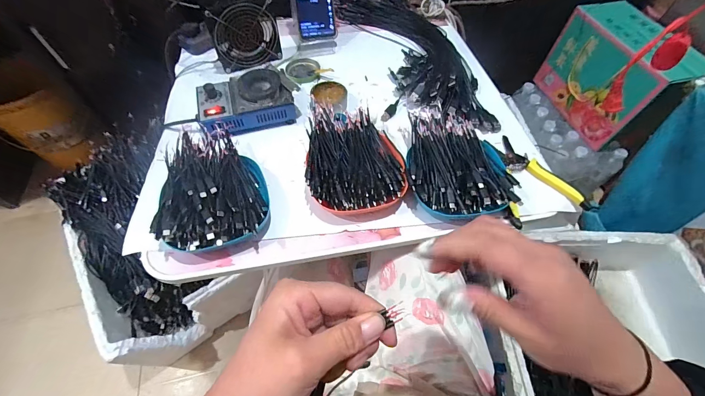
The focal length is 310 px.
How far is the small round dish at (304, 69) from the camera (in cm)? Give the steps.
Edge pixels: (284, 68), (320, 68)
Physical span ≈ 7.2 cm
Span in pixels = 320 − 284 = 36 px
Distance from the camera = focal length × physical span / span in pixels = 310 × 7.2 / 36 = 62.0 cm
